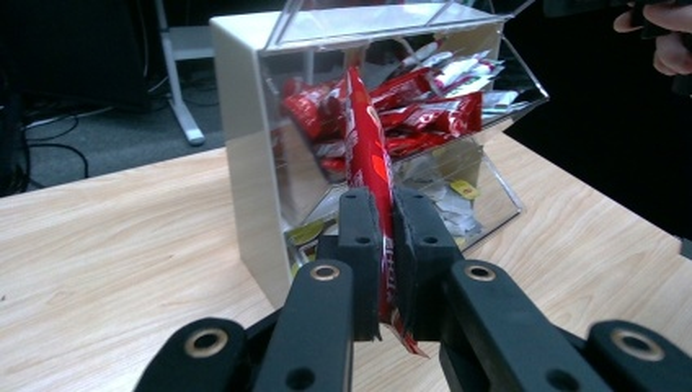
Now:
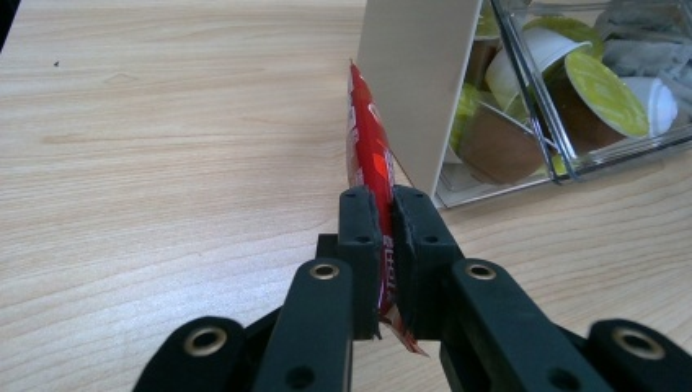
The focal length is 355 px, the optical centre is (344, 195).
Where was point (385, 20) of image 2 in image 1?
[247, 229]
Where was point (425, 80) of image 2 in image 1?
[275, 271]
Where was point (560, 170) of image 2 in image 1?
hidden
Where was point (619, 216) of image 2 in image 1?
hidden
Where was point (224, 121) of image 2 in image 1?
[148, 312]
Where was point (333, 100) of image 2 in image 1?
[227, 269]
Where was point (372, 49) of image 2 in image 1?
[245, 240]
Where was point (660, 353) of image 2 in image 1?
on the gripper
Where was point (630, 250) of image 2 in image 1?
hidden
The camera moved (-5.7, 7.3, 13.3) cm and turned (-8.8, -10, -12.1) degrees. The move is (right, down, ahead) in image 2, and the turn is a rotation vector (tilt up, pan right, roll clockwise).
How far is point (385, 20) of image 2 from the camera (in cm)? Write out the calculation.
Match in image 1: (247, 229)
Lens distortion: small
Corrected for the turn = (247, 229) rotated by (8.8, 10, 12.1) degrees = (312, 160)
Parallax in y = 160 - 20 = 140 px
Pixels from centre = 160 - 195 = -35 px
Depth = (focal length * move down - pixels from centre * move ahead) / parallax = (355 * 7.3 - (-35) * 13.3) / 140 = (2591.5 - (-465.5)) / 140 = 3057 / 140 = 21.8 cm
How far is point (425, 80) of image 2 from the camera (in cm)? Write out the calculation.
Match in image 1: (275, 271)
Lens distortion: small
Corrected for the turn = (275, 271) rotated by (8.8, 10, 12.1) degrees = (330, 206)
Parallax in y = 206 - 80 = 126 px
Pixels from centre = 206 - 195 = 11 px
Depth = (focal length * move down - pixels from centre * move ahead) / parallax = (355 * 7.3 - 11 * 13.3) / 126 = (2591.5 - 146.3) / 126 = 2445.2 / 126 = 19.4 cm
